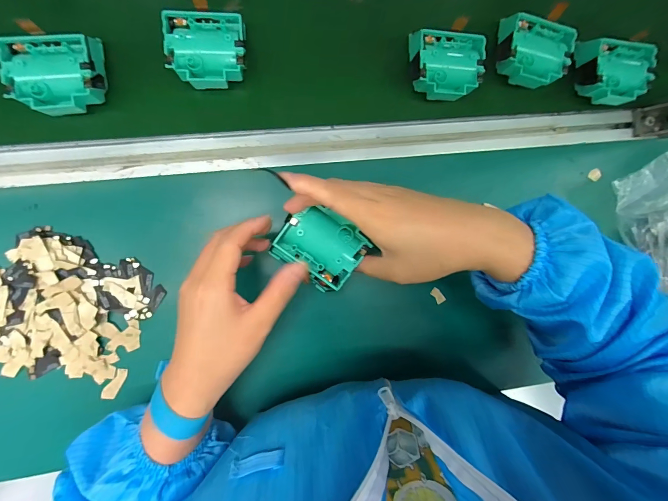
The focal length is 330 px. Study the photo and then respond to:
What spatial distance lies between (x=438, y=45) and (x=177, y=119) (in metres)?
0.299

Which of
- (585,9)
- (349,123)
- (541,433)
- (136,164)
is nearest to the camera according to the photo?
(541,433)

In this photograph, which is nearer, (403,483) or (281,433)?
(403,483)

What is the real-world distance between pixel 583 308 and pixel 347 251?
0.604ft

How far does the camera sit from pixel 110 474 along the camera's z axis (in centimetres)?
25.7

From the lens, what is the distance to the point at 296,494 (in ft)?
0.725

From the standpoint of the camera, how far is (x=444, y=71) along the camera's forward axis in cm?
34.9

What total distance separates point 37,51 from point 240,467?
1.325 ft

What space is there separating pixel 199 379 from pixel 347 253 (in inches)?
6.18

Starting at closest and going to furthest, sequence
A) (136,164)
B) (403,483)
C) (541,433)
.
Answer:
(403,483)
(541,433)
(136,164)

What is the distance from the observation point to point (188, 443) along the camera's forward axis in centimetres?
27.0

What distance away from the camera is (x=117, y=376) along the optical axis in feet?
1.145

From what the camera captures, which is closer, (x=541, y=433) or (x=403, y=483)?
(x=403, y=483)

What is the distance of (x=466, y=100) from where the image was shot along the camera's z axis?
0.399m

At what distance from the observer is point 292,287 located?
266 mm

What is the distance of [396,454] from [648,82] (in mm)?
474

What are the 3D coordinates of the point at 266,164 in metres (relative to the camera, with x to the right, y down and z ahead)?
(-0.075, -0.097, 0.362)

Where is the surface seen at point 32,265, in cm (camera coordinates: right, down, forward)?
(-30.3, 1.5, 32.5)

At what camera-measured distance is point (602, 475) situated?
0.211 m

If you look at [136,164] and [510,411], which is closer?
[510,411]

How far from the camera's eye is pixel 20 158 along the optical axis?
0.325 m

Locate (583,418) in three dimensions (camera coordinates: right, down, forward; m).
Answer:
(0.200, 0.134, 0.267)

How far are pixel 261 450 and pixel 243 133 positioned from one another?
30.8 centimetres
